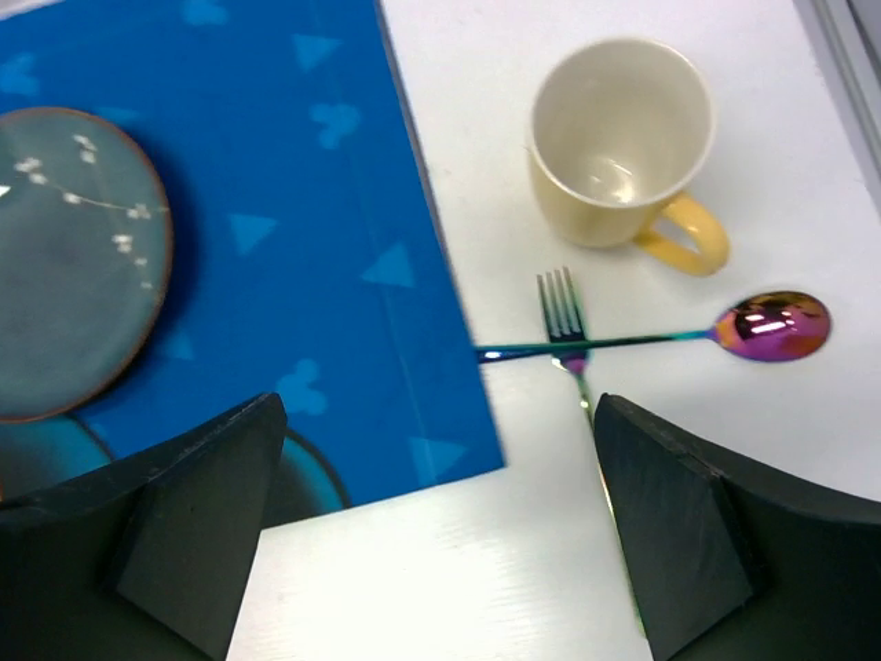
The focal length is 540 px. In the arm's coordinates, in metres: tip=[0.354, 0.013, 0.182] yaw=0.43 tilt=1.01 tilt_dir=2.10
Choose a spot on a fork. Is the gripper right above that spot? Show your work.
Fork: pixel (562, 324)
Going straight down, the gripper lands at: (484, 405)
Error right in the picture ≈ 0.048 m
Error up in the picture ≈ 0.049 m
Picture right, in the arm's axes = (cos(yaw), sin(yaw)) = (cos(0.43), sin(0.43)) = (0.909, 0.417)
Picture up, in the arm's axes = (-sin(yaw), cos(yaw)) = (-0.417, 0.909)
Move = error right · picture right + error up · picture up = 0.048 · (0.909, 0.417) + 0.049 · (-0.417, 0.909) = (0.023, 0.065) m
Goal = tip + move = (0.354, 0.013) + (0.023, 0.065) = (0.377, 0.078) m
Distance to move = √(0.023² + 0.065²) = 0.069 m
Lined up (within 0.02 m)? 0.069 ≥ 0.02, so no
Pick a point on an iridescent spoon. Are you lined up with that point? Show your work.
Iridescent spoon: pixel (771, 327)
Going straight down, the gripper lands at: (484, 405)
Error right in the picture ≈ 0.157 m
Error up in the picture ≈ 0.042 m
Picture right, in the arm's axes = (cos(yaw), sin(yaw)) = (cos(0.43), sin(0.43)) = (0.909, 0.417)
Picture up, in the arm's axes = (-sin(yaw), cos(yaw)) = (-0.417, 0.909)
Move = error right · picture right + error up · picture up = 0.157 · (0.909, 0.417) + 0.042 · (-0.417, 0.909) = (0.125, 0.104) m
Goal = tip + move = (0.354, 0.013) + (0.125, 0.104) = (0.479, 0.117) m
Distance to move = √(0.125² + 0.104²) = 0.163 m
Lined up (within 0.02 m)? 0.163 ≥ 0.02, so no
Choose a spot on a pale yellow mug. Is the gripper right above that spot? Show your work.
Pale yellow mug: pixel (620, 138)
Going straight down, the gripper lands at: (484, 405)
Error right in the picture ≈ 0.082 m
Error up in the picture ≈ 0.150 m
Picture right, in the arm's axes = (cos(yaw), sin(yaw)) = (cos(0.43), sin(0.43)) = (0.909, 0.417)
Picture up, in the arm's axes = (-sin(yaw), cos(yaw)) = (-0.417, 0.909)
Move = error right · picture right + error up · picture up = 0.082 · (0.909, 0.417) + 0.150 · (-0.417, 0.909) = (0.012, 0.171) m
Goal = tip + move = (0.354, 0.013) + (0.012, 0.171) = (0.366, 0.184) m
Distance to move = √(0.012² + 0.171²) = 0.171 m
Lined up (within 0.02 m)? 0.171 ≥ 0.02, so no
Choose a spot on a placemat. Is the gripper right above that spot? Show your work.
Placemat: pixel (303, 207)
Going straight down, the gripper lands at: (484, 405)
Error right in the picture ≈ -0.118 m
Error up in the picture ≈ 0.130 m
Picture right, in the arm's axes = (cos(yaw), sin(yaw)) = (cos(0.43), sin(0.43)) = (0.909, 0.417)
Picture up, in the arm's axes = (-sin(yaw), cos(yaw)) = (-0.417, 0.909)
Move = error right · picture right + error up · picture up = -0.118 · (0.909, 0.417) + 0.130 · (-0.417, 0.909) = (-0.161, 0.069) m
Goal = tip + move = (0.354, 0.013) + (-0.161, 0.069) = (0.193, 0.082) m
Distance to move = √((-0.161)² + 0.069²) = 0.175 m
Lined up (within 0.02 m)? 0.175 ≥ 0.02, so no
